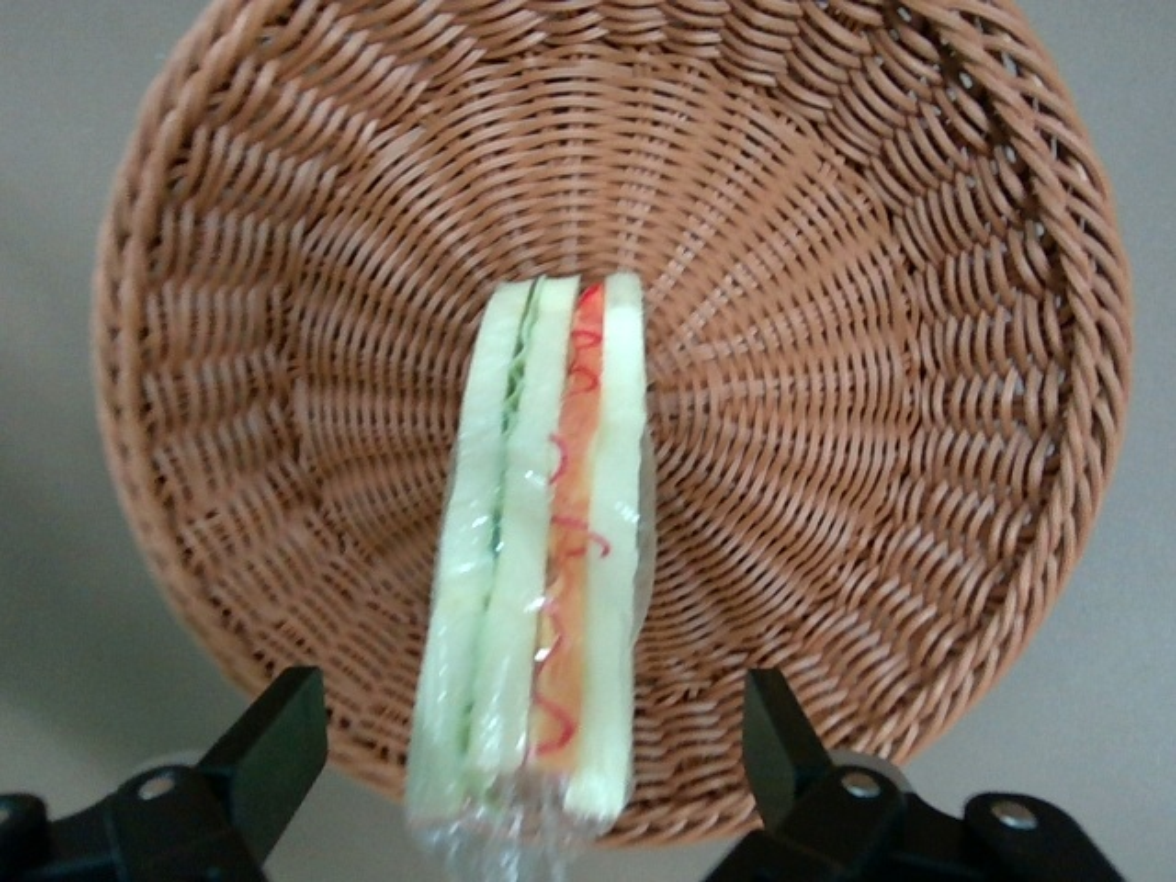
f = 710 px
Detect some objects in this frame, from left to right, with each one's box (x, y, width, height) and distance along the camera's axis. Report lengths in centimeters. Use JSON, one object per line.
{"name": "brown wicker basket", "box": [94, 0, 1036, 843], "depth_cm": 22.4}
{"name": "wrapped sandwich", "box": [406, 274, 244, 579], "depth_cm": 15.8}

